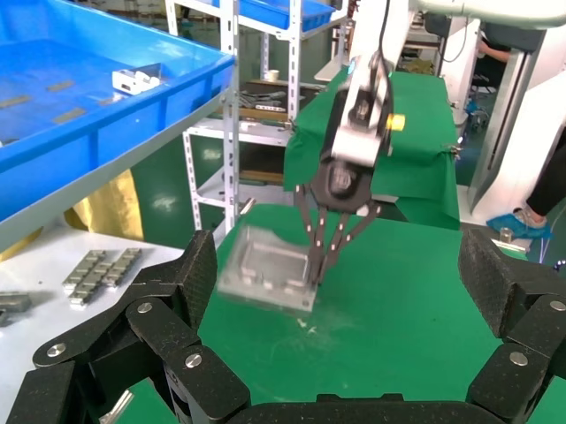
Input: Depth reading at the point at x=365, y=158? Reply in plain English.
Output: The range from the camera to the point at x=365, y=158 is 39.2cm.
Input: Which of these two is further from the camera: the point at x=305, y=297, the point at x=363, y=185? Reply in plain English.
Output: Measured from the camera, the farther of the point at x=305, y=297 and the point at x=363, y=185 is the point at x=305, y=297.
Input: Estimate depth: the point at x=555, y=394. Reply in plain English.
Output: The point at x=555, y=394 is at a depth of 42.7cm.
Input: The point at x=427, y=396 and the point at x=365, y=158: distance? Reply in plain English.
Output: The point at x=427, y=396 and the point at x=365, y=158 sit about 29.8cm from each other.
